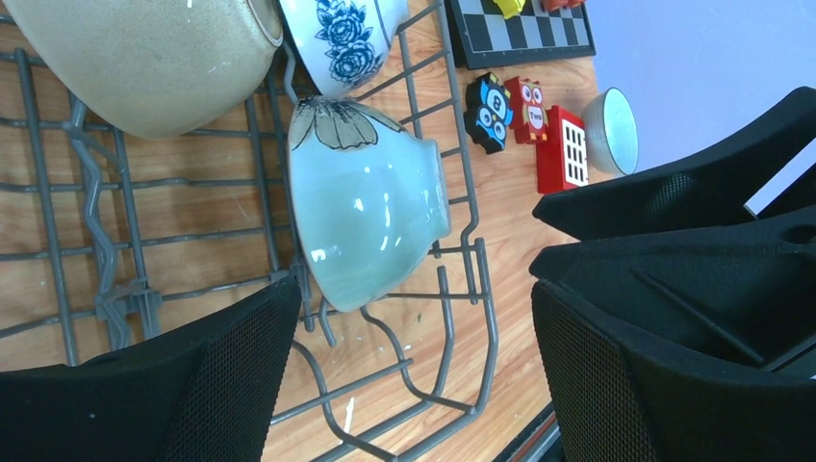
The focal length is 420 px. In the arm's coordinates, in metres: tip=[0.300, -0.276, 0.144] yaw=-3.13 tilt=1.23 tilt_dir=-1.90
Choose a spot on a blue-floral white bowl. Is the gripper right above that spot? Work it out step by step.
Blue-floral white bowl: pixel (341, 29)
Where the gripper would land: (327, 294)
Gap right in the picture: about -0.012 m (as if seen from straight overhead; perspective puts the point's pixel right of the landing spot)
Gap up in the picture: about 0.125 m
Picture right, in the arm's axes = (cos(yaw), sin(yaw)) = (cos(-3.13), sin(-3.13)) = (-1.000, -0.012)
Picture up, in the arm's axes = (-sin(yaw), cos(yaw)) = (0.012, -1.000)
Move = gap right * picture right + gap up * picture up = -0.012 * (-1.000, -0.012) + 0.125 * (0.012, -1.000) = (0.013, -0.125) m
New position = tip + move = (0.300, -0.276) + (0.013, -0.125) = (0.313, -0.401) m
Length of the move = sqrt(0.013^2 + (-0.125)^2) = 0.126 m
Lined up (within 0.02 m)? 0.126 >= 0.02, so no
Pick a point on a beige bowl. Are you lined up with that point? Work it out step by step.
Beige bowl: pixel (163, 62)
Where the gripper would land: (327, 294)
Gap right in the picture: about -0.080 m
Gap up in the picture: about 0.076 m
Picture right, in the arm's axes = (cos(yaw), sin(yaw)) = (cos(-3.13), sin(-3.13)) = (-1.000, -0.012)
Picture up, in the arm's axes = (-sin(yaw), cos(yaw)) = (0.012, -1.000)
Move = gap right * picture right + gap up * picture up = -0.080 * (-1.000, -0.012) + 0.076 * (0.012, -1.000) = (0.081, -0.075) m
New position = tip + move = (0.300, -0.276) + (0.081, -0.075) = (0.381, -0.351) m
Length of the move = sqrt(0.081^2 + (-0.075)^2) = 0.110 m
Lined up (within 0.02 m)? 0.110 >= 0.02, so no
